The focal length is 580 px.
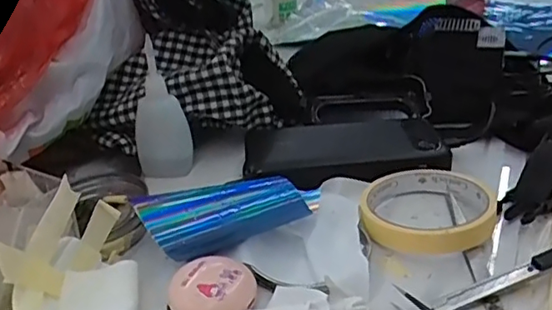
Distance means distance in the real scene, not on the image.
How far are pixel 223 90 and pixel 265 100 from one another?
1.67 inches

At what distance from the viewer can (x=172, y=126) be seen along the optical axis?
0.466 m

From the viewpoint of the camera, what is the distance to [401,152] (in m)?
0.441

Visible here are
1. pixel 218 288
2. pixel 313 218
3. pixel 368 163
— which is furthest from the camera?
pixel 368 163

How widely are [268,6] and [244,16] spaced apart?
26.1 centimetres

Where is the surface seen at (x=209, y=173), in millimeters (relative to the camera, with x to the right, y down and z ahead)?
(-54, 15, 478)

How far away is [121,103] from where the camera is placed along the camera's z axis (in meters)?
0.493

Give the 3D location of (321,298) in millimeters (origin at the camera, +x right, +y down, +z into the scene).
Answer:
(24, 76, 310)

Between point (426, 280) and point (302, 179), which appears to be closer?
point (426, 280)

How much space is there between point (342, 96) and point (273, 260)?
8.78 inches

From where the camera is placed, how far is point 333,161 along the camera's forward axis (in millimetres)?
448

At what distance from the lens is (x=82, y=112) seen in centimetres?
46.0

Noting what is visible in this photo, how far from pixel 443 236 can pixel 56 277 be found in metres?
0.225

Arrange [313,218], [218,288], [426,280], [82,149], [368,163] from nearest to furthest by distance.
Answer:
[218,288] → [426,280] → [313,218] → [368,163] → [82,149]

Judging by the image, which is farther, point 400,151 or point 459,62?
point 459,62

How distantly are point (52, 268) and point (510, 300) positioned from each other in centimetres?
25.4

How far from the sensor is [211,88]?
0.476 meters

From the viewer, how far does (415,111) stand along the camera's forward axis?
0.518m

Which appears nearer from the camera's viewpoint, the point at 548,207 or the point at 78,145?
the point at 548,207

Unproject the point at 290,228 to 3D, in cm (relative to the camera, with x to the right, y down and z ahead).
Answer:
(1.0, 4.9, 38.9)

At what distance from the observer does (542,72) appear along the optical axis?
0.565 meters

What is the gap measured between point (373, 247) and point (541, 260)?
0.324 ft

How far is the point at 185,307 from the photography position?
1.040 ft
